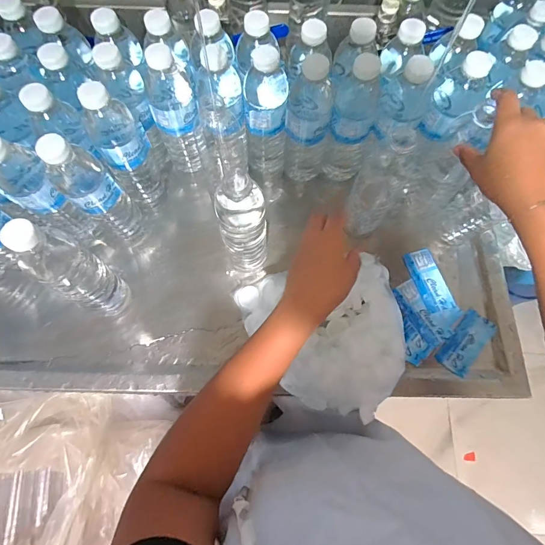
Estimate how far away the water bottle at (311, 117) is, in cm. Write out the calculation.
Opposite edges: (316, 53), (300, 183)
Actual size ~ 18.7 cm
Apparent size = sqrt((316 - 300)**2 + (183 - 53)**2) = 131 px
Focal length ~ 350 px
Depth = focal length * actual size / apparent size = 350 * 18.7 / 131 = 50.0 cm
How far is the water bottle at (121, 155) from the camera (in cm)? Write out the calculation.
Opposite edges: (85, 82), (156, 213)
Actual size ~ 21.0 cm
Apparent size = sqrt((156 - 85)**2 + (213 - 82)**2) = 149 px
Depth = focal length * actual size / apparent size = 350 * 21.0 / 149 = 49.3 cm
